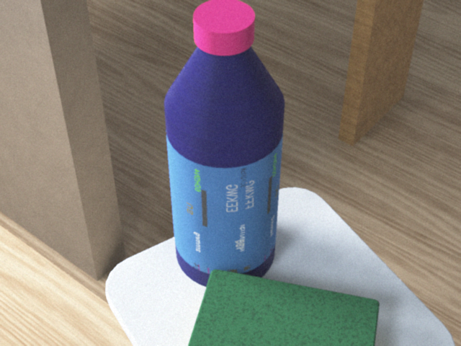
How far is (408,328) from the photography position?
452mm

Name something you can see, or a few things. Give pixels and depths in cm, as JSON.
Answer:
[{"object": "bottle", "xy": [224, 148], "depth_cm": 38.6}]

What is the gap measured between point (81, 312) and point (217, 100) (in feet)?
1.548

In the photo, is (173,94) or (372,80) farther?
(372,80)

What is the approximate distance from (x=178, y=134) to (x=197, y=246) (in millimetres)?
84

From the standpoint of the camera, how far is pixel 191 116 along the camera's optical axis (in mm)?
384

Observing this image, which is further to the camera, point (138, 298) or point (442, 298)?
point (442, 298)

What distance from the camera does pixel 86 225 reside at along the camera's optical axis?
162.9 cm

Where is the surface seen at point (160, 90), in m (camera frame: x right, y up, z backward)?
(-0.209, 0.248, -2.274)

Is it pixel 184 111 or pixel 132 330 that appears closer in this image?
pixel 184 111

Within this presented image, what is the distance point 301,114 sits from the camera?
2.198 m

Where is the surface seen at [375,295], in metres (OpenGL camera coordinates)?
(0.090, -0.076, -0.469)

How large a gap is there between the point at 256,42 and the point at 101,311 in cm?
176.8

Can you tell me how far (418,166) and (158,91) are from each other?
79.4cm

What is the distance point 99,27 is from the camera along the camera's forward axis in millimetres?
2507

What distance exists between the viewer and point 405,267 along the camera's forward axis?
180.2 cm

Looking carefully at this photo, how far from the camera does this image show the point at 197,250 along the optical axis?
45.1 cm

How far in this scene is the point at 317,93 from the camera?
2.266 meters
